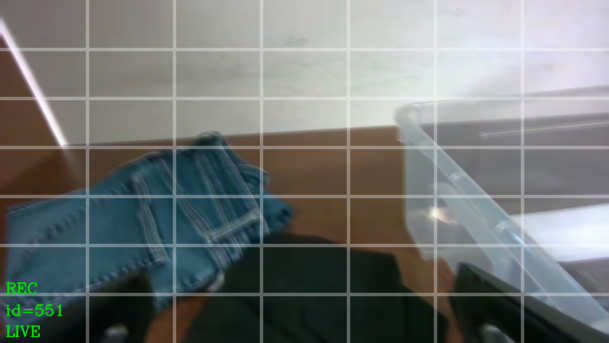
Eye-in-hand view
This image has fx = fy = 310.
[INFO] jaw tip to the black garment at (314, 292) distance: 6.6 in
